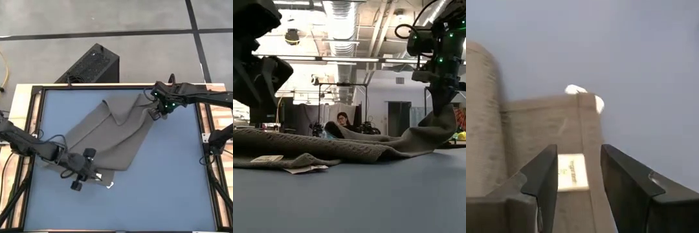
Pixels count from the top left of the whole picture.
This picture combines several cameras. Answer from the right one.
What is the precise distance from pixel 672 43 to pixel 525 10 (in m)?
0.168

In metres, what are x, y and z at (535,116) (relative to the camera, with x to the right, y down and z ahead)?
(-0.040, 0.000, 0.173)

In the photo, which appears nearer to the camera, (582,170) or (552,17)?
(582,170)

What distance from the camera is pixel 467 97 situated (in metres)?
0.166

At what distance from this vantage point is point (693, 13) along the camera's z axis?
263 mm

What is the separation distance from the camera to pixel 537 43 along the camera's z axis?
0.218 m

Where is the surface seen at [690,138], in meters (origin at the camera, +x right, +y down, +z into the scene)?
(0.092, 0.019, 0.190)

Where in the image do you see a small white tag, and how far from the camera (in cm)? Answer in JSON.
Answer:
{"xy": [572, 173], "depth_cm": 15.7}

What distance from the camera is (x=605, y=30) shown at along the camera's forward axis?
23.6 centimetres

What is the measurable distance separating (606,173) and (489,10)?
23.4 cm

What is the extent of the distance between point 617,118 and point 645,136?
2.7 cm

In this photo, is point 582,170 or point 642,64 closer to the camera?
point 582,170

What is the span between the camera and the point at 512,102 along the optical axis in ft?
0.584

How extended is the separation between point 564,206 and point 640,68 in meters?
0.150

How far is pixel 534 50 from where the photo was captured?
21.3 cm

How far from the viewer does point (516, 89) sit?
0.624 ft

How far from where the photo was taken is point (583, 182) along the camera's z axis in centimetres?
15.5
